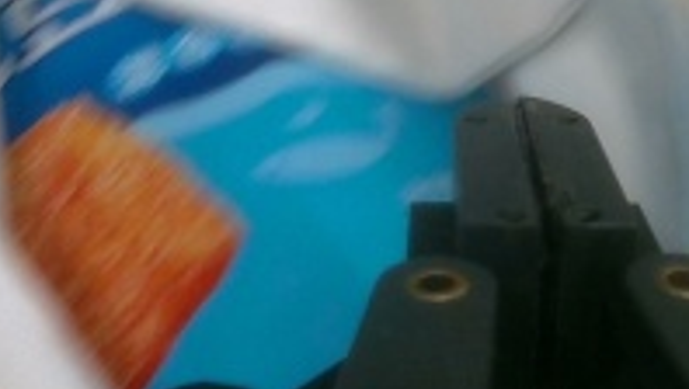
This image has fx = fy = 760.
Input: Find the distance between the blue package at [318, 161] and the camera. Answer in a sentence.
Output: It's roughly 6.9 inches from the lens.
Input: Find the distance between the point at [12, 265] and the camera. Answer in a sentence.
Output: It's roughly 7.0 inches from the lens.
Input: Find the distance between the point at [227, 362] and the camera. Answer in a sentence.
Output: It's roughly 5.9 inches from the lens.
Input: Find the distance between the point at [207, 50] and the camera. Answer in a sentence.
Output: It's roughly 7.8 inches from the lens.
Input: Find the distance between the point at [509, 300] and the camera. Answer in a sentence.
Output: It's roughly 3.0 inches from the lens.
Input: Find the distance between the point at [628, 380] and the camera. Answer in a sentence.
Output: It's roughly 2.8 inches from the lens.
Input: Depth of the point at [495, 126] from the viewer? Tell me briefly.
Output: Roughly 3.8 inches.
